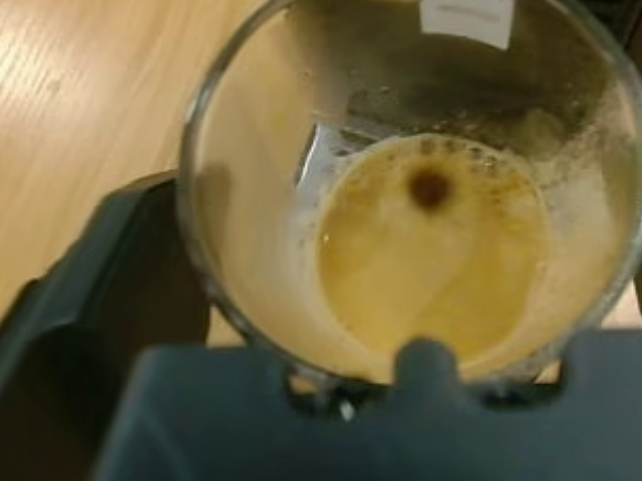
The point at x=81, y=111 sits 23.7 cm from the camera.
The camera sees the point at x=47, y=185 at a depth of 23.1 cm.
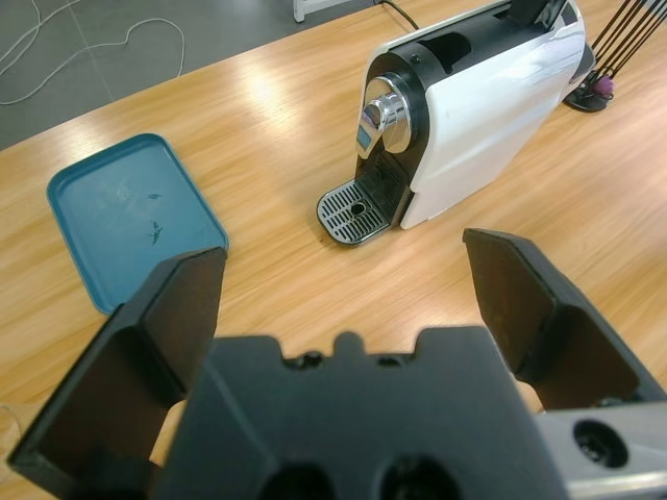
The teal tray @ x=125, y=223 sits 40.6 cm from the camera.
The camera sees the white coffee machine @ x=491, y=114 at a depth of 27.2 cm.
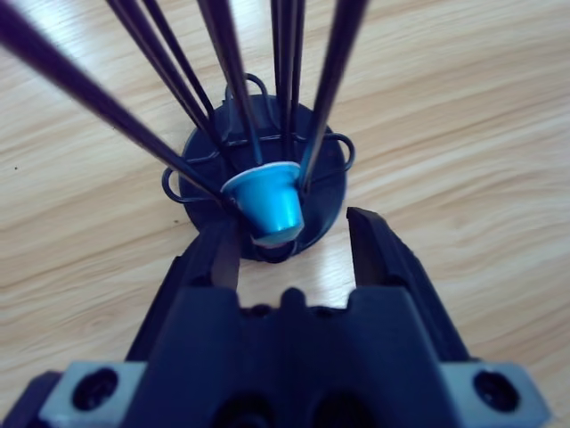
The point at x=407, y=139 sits 18.9 cm from the camera.
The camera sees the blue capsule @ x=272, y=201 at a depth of 10.7 cm.
